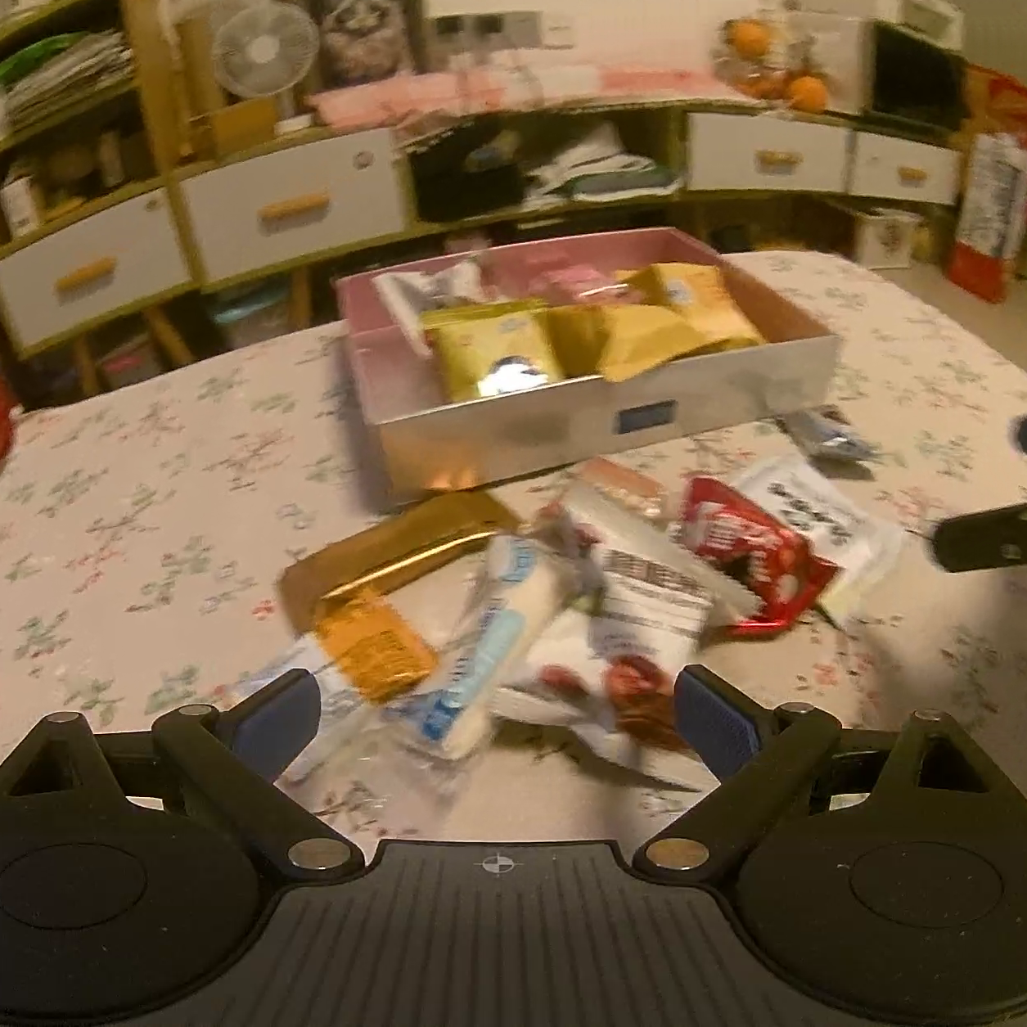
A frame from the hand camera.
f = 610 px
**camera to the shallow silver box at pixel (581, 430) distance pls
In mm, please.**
278 mm

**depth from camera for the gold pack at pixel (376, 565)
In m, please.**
0.246 m

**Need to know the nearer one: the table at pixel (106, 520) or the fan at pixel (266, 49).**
The table

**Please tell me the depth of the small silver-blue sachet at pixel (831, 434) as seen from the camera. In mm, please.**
272 mm

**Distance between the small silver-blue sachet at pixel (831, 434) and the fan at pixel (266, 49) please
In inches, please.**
42.8 in

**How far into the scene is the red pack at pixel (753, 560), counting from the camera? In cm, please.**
20.2 cm

